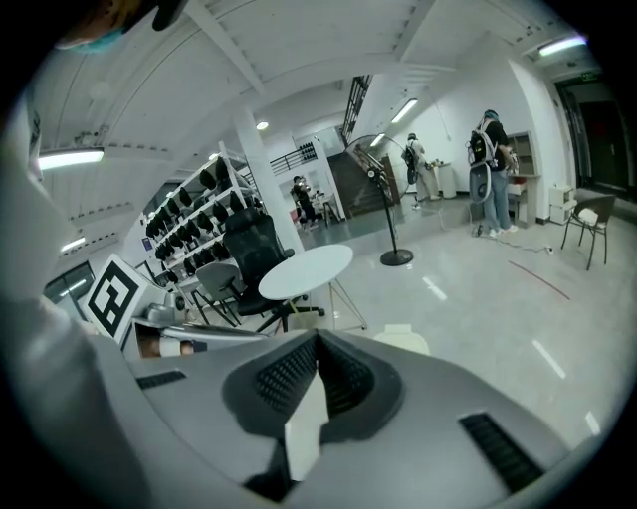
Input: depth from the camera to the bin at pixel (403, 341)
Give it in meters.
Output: The camera is 0.46 m from the bin at pixel (403, 341).
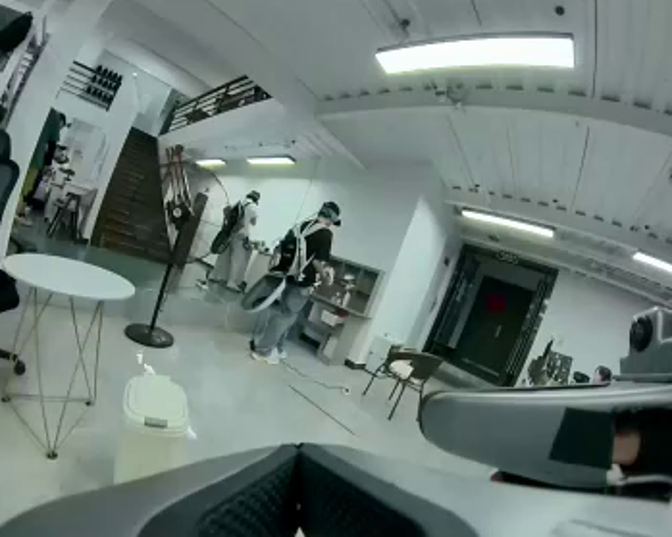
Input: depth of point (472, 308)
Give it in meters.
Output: The camera is 5.77 m from point (472, 308).
